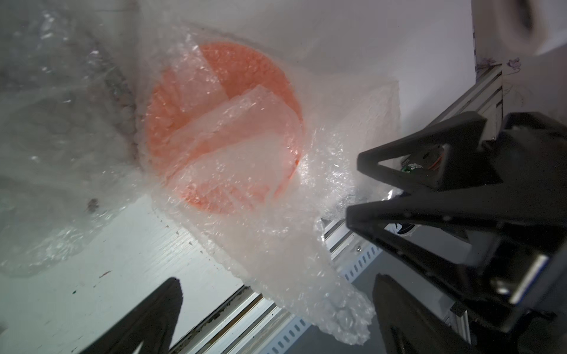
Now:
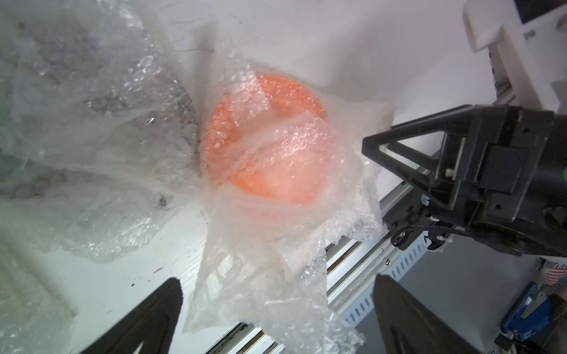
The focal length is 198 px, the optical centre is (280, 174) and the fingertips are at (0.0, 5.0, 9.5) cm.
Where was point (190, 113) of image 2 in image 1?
[124, 94]
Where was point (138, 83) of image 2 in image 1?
[36, 54]
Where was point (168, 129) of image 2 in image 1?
[93, 114]
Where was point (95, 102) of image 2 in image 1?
out of view
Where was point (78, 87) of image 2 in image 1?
out of view
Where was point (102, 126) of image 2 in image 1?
out of view
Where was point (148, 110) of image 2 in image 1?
[60, 90]
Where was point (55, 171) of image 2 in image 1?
out of view
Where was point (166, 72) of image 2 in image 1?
[79, 40]
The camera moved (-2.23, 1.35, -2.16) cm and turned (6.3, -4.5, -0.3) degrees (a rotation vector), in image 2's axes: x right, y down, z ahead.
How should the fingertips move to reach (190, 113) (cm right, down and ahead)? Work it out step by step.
Match in image 1: (124, 94)
Lens distortion: small
Without the rotation = (124, 94) rotated by (-6.3, 4.5, 0.3) degrees = (153, 121)
Shift in x = 153 - 190 = -37 px
Pixels from centre = 153 - 280 = -127 px
Depth = (focal length * move right - pixels from centre * move ahead) / shift = (198 * (-2.23) - (-127) * (-2.16)) / (-37) = (-441.54 - 274.32) / (-37) = -715.86 / (-37) = 19.3 cm
Right of the camera: about -8.8 cm
Down from the camera: about -5.6 cm
Offset = (right, down, depth) - fingertips = (-8.8, -5.6, 19.3) - (0.0, 5.0, 9.5) = (-8.8, -10.6, 9.8) cm
Would the fingertips close on that exact spot? no
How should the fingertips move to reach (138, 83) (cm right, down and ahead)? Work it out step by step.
Match in image 1: (36, 54)
Lens distortion: small
Without the rotation = (36, 54) rotated by (-6.3, 4.5, 0.3) degrees = (84, 89)
Shift in x = 84 - 138 = -54 px
Pixels from centre = 84 - 280 = -196 px
Depth = (focal length * move right - pixels from centre * move ahead) / shift = (198 * (-2.23) - (-196) * (-2.16)) / (-54) = (-441.54 - 423.36) / (-54) = -864.9 / (-54) = 16.0 cm
Right of the camera: about -11.5 cm
Down from the camera: about -6.9 cm
Offset = (right, down, depth) - fingertips = (-11.5, -6.9, 16.0) - (0.0, 5.0, 9.5) = (-11.5, -11.9, 6.5) cm
Would the fingertips close on that exact spot? no
